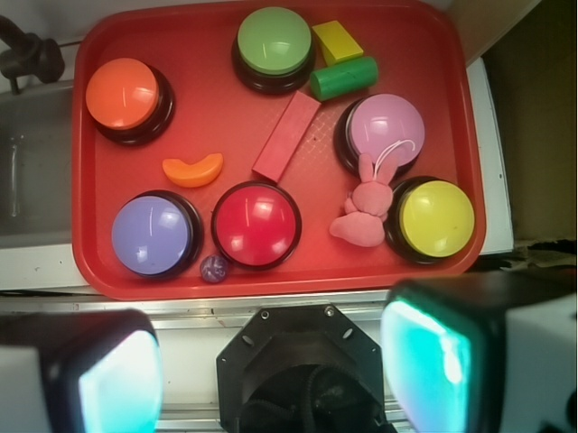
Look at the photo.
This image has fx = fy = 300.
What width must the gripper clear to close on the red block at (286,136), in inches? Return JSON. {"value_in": 1.1}
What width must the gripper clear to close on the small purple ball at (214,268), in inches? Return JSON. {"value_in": 1.0}
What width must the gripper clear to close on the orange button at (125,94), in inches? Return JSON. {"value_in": 2.8}
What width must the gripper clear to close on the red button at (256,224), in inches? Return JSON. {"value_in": 3.2}
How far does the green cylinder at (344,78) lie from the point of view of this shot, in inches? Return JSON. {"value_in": 11.0}
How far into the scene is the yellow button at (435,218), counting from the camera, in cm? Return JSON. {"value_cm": 26.6}
